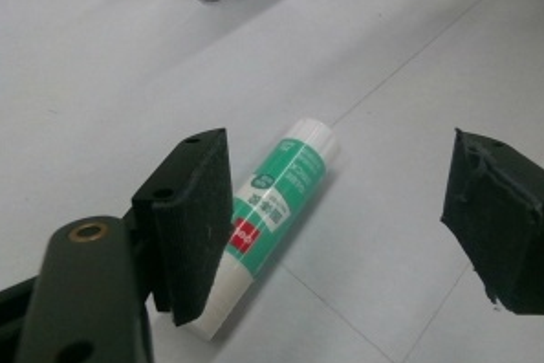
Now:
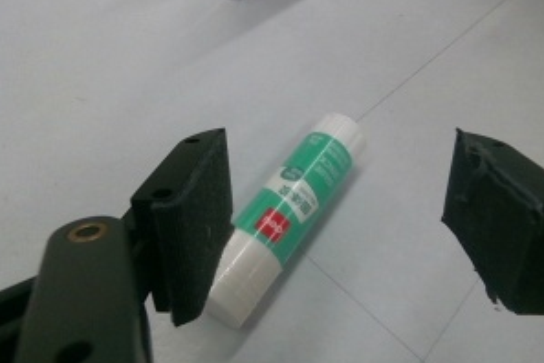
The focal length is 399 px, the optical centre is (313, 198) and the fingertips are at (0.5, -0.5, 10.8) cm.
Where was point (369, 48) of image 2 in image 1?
[345, 50]
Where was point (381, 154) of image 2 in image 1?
[358, 158]
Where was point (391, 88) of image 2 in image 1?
[368, 90]
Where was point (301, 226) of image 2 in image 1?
[272, 235]
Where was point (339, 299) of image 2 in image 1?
[315, 307]
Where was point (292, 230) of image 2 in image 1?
[262, 239]
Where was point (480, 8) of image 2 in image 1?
[459, 6]
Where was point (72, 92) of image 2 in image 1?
[45, 104]
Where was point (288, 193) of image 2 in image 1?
[258, 202]
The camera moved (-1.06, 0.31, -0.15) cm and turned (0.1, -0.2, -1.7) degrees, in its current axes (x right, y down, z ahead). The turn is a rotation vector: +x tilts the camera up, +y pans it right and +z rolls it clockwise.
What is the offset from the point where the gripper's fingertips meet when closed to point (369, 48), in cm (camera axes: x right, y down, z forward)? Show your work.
In image 1: (345, 50)
Lens distortion: small
Corrected for the turn = (345, 50) rotated by (-0.1, 0.2, 1.7) degrees = (351, 52)
Shift in x = 351 - 369 = -18 px
Pixels from centre = 351 - 313 = 38 px
Depth = (focal length * move right - pixels from centre * move ahead) / shift = (399 * (-1.06) - 38 * (-0.15)) / (-18) = (-422.94 - (-5.7)) / (-18) = -417.24 / (-18) = 23.2 cm
Right of the camera = (x - centre x) * depth / focal length = (369 - 313) * 23.2 / 399 = 3.3 cm
Down from the camera = (y - centre y) * depth / focal length = (48 - 198) * 23.2 / 399 = -8.7 cm
Offset = (right, down, depth) - fingertips = (3.3, -8.7, 23.2) - (0.5, -0.5, 10.8) = (2.8, -8.2, 12.4) cm
Is that point where the fingertips would close? no
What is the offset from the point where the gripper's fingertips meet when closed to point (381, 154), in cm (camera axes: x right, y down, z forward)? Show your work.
In image 1: (358, 158)
Lens distortion: small
Corrected for the turn = (358, 158) rotated by (-0.1, 0.2, 1.7) degrees = (361, 160)
Shift in x = 361 - 381 = -20 px
Pixels from centre = 361 - 313 = 48 px
Depth = (focal length * move right - pixels from centre * move ahead) / shift = (399 * (-1.06) - 48 * (-0.15)) / (-20) = (-422.94 - (-7.2)) / (-20) = -415.74 / (-20) = 20.8 cm
Right of the camera = (x - centre x) * depth / focal length = (381 - 313) * 20.8 / 399 = 3.5 cm
Down from the camera = (y - centre y) * depth / focal length = (154 - 198) * 20.8 / 399 = -2.3 cm
Offset = (right, down, depth) - fingertips = (3.5, -2.3, 20.8) - (0.5, -0.5, 10.8) = (3.0, -1.8, 10.0) cm
Is that point where the fingertips would close? no
